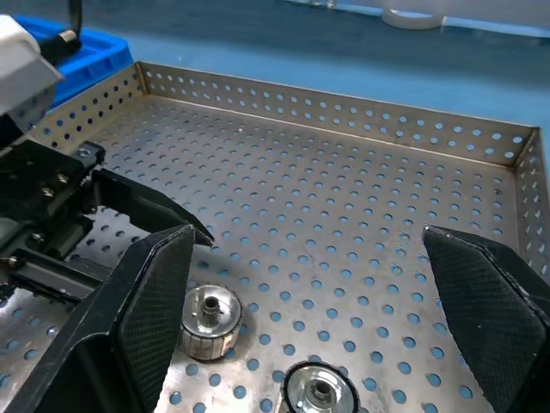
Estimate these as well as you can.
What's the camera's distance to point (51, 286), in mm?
It's 138 mm away.
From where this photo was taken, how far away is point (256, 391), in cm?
It's 16.9 cm away.
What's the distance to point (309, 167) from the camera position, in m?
Depth: 0.289 m.
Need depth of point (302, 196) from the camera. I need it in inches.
Around 10.4 in.
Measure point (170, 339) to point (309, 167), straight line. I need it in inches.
The distance is about 8.9 in.
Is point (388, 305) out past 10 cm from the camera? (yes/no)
Yes.
